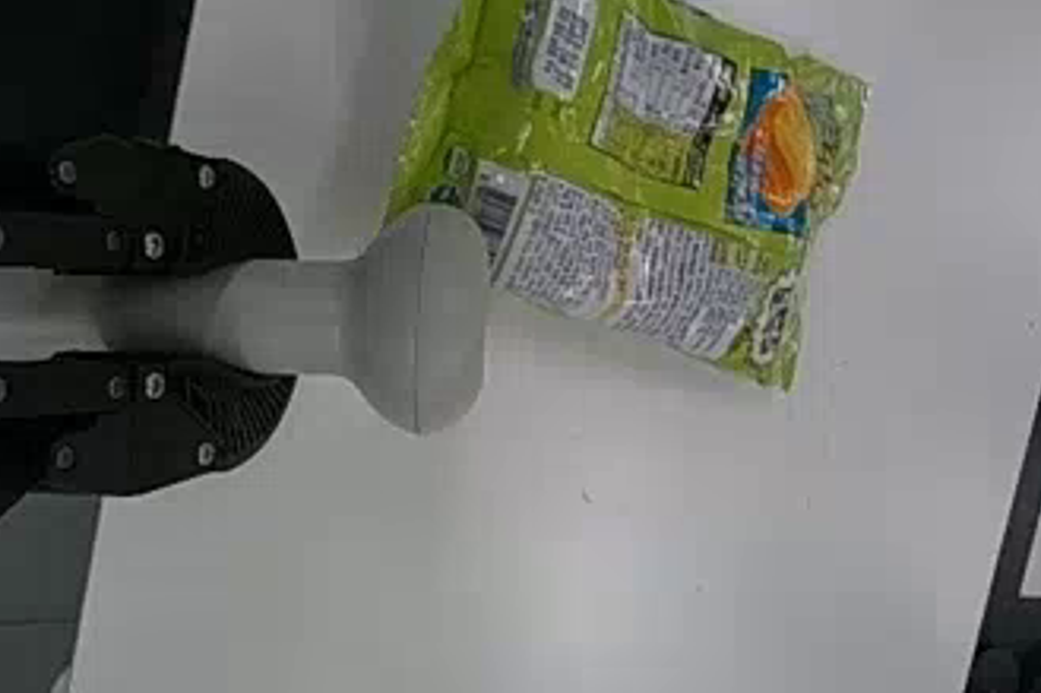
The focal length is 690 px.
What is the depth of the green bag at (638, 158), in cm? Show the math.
True span ≈ 14.4 cm
Endpoints: (569, 315), (704, 14)
Apparent span = √((704 - 569)² + (315 - 14)²) = 330 px
Distance from the camera = focal length × true span / apparent span = 690 × 14.4 / 330 = 30.1 cm
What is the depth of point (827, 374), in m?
0.416
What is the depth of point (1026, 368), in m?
0.498
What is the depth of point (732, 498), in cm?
39.9
